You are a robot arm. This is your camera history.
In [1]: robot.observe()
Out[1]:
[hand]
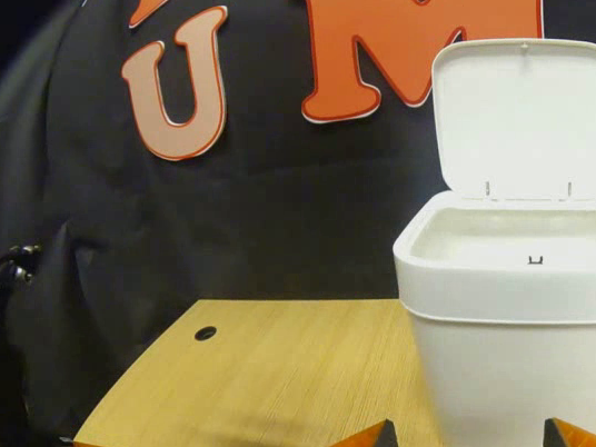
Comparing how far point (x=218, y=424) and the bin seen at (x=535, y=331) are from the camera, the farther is point (x=218, y=424).
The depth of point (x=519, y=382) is 18.6 cm.
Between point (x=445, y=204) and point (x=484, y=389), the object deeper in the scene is point (x=445, y=204).
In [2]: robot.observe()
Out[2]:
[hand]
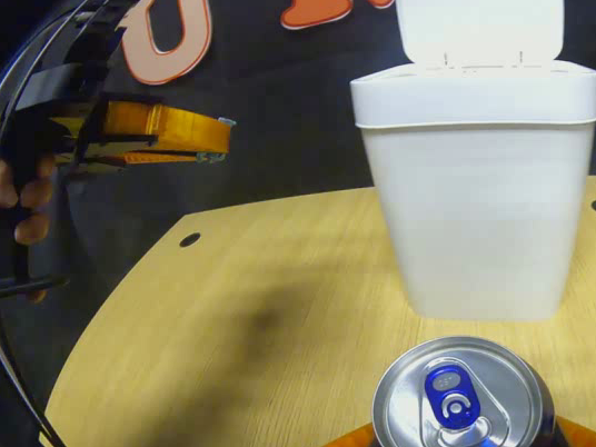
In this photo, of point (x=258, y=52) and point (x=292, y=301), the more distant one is point (x=258, y=52).
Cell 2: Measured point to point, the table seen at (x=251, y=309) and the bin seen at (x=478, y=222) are 35.7 cm apart.
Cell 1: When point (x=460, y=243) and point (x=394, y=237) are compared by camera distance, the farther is point (x=394, y=237).
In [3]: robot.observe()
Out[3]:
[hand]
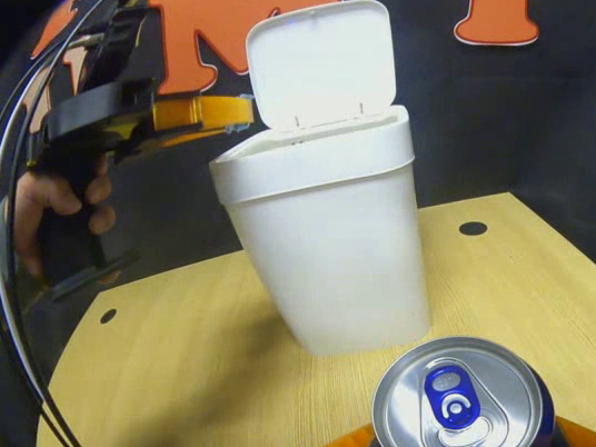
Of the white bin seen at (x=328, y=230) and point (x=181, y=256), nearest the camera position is the white bin seen at (x=328, y=230).
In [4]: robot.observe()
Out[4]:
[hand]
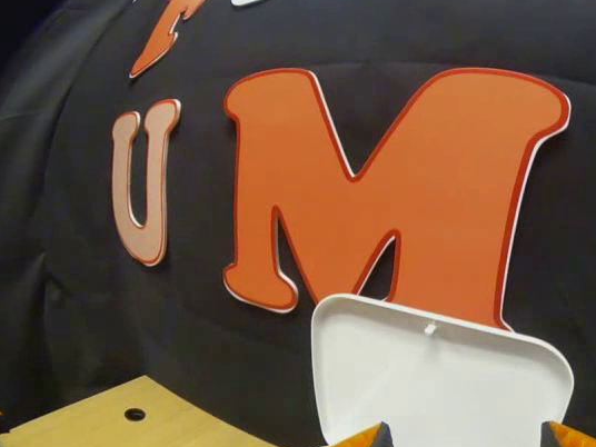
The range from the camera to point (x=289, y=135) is 36.0 cm.
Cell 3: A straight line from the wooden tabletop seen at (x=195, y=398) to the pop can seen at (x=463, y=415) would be 45.5 cm long.
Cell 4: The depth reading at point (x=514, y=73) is 23.4 cm.
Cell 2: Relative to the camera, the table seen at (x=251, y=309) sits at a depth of 51.5 cm.
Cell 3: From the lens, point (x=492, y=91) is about 54.6 cm away.
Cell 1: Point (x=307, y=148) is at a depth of 53.4 cm.
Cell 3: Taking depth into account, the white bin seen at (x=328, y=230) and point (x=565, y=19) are 59.1 cm apart.
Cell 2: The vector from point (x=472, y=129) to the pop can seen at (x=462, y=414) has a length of 22.6 cm.
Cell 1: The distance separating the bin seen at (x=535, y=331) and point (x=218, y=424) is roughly 46.0 cm.
